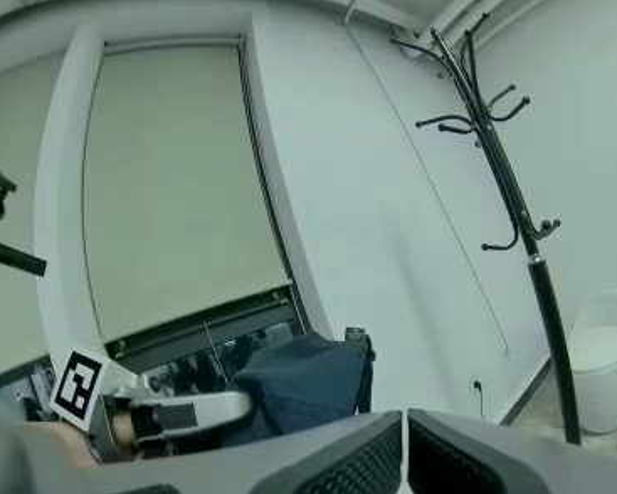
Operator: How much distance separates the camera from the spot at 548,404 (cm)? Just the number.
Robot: 86.5
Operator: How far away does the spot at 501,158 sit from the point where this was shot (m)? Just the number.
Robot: 0.523
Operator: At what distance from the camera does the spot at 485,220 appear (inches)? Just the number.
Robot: 52.4
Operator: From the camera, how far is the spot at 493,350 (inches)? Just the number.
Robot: 41.2
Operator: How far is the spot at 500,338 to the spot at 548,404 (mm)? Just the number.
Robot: 575
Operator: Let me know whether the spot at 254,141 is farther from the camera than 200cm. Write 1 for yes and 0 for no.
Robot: 0
